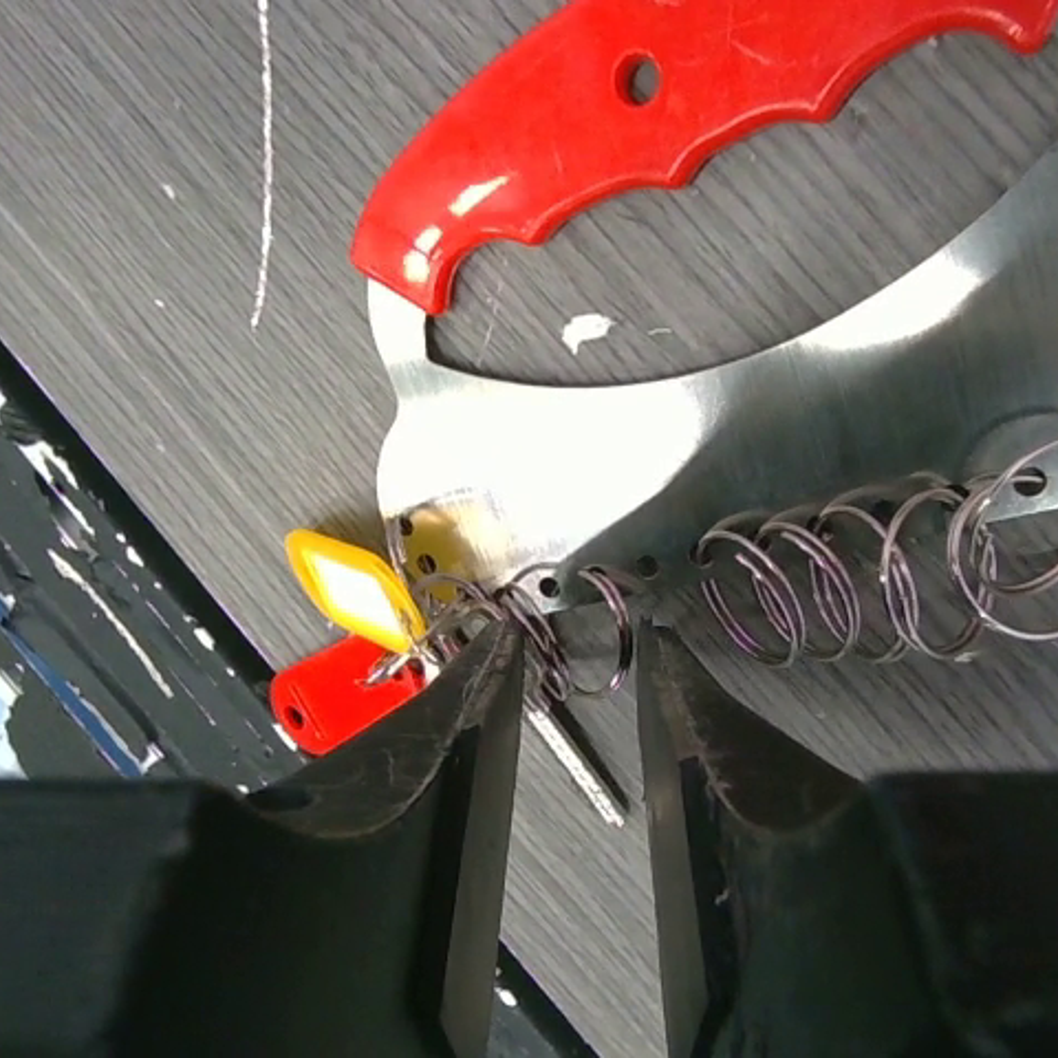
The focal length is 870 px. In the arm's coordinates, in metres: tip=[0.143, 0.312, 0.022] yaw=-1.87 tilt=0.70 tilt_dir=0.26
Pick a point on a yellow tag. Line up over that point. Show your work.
Yellow tag: at (353, 585)
Going straight down, the gripper lands at: (601, 621)
Gap right in the picture ≈ -0.047 m
Gap up in the picture ≈ 0.003 m
Picture right, in the arm's axes = (cos(yaw), sin(yaw)) = (cos(-1.87), sin(-1.87)) = (-0.295, -0.956)
Picture up, in the arm's axes = (-sin(yaw), cos(yaw)) = (0.956, -0.295)
Move = gap right * picture right + gap up * picture up = -0.047 * (-0.295, -0.956) + 0.003 * (0.956, -0.295) = (0.017, 0.044) m
Goal = tip + move = (0.143, 0.312) + (0.017, 0.044) = (0.160, 0.356) m
Distance to move = sqrt(0.017^2 + 0.044^2) = 0.047 m
Lined up already (within 0.02 m)? 0.047 >= 0.02, so no
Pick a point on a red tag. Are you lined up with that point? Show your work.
Red tag: at (325, 704)
Going straight down, the gripper lands at: (601, 621)
Gap right in the picture ≈ -0.065 m
Gap up in the picture ≈ -0.030 m
Picture right, in the arm's axes = (cos(yaw), sin(yaw)) = (cos(-1.87), sin(-1.87)) = (-0.295, -0.956)
Picture up, in the arm's axes = (-sin(yaw), cos(yaw)) = (0.956, -0.295)
Move = gap right * picture right + gap up * picture up = -0.065 * (-0.295, -0.956) + (-0.030) * (0.956, -0.295) = (-0.010, 0.071) m
Goal = tip + move = (0.143, 0.312) + (-0.010, 0.071) = (0.133, 0.383) m
Distance to move = sqrt((-0.010)^2 + 0.071^2) = 0.072 m
Lined up (within 0.02 m)? 0.072 >= 0.02, so no
